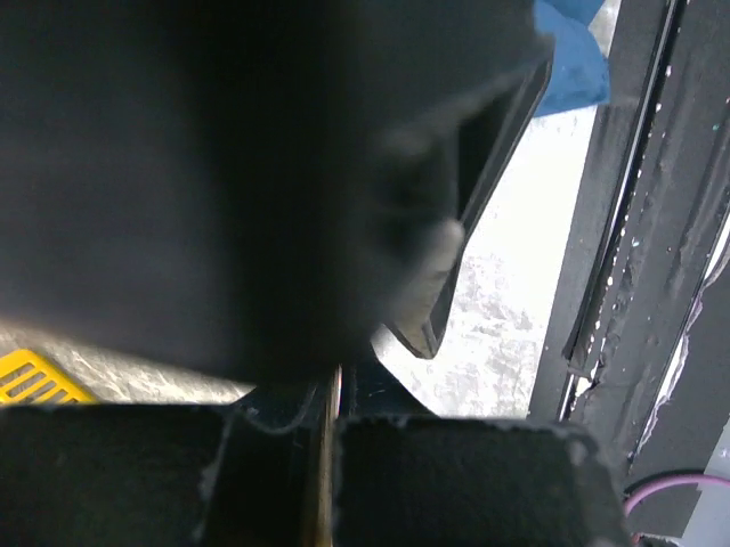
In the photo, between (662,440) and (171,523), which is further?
(662,440)

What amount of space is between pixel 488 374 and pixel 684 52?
264 millimetres

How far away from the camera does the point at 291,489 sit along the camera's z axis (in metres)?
0.056

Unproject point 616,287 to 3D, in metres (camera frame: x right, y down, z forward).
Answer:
(0.189, 0.008, 0.331)

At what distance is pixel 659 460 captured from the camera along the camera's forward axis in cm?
38.8

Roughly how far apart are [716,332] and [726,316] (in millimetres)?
14

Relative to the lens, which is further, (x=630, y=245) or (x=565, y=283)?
(x=565, y=283)

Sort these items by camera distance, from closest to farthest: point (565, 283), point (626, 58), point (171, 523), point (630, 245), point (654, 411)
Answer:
1. point (171, 523)
2. point (626, 58)
3. point (630, 245)
4. point (565, 283)
5. point (654, 411)

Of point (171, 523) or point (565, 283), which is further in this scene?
point (565, 283)

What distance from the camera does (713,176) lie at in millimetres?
285

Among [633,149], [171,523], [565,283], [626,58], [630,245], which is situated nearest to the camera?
[171,523]

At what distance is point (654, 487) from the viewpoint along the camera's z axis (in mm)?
397

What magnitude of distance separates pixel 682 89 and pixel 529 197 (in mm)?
107

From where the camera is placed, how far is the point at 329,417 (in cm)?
7.4

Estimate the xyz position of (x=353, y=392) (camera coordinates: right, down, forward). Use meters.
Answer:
(-0.002, 0.023, 0.087)

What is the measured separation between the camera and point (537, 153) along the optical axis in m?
0.302

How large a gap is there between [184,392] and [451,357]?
0.282 metres

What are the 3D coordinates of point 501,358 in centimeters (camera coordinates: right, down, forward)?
(11.7, 7.0, 37.8)

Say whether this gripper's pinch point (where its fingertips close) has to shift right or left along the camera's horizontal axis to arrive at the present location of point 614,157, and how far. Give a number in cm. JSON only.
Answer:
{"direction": "right", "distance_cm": 17.4}

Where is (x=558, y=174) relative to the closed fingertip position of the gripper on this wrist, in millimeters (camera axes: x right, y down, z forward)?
(140, -88, 156)

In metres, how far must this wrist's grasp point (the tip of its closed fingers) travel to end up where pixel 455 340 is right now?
0.246

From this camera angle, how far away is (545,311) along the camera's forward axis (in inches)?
13.83

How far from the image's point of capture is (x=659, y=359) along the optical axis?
34.7 cm

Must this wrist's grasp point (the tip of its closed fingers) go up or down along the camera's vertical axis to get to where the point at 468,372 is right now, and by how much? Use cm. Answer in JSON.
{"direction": "down", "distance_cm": 6.6}

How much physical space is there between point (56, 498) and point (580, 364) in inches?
15.58

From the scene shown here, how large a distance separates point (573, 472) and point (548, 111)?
0.295 metres

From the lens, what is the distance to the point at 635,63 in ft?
0.889
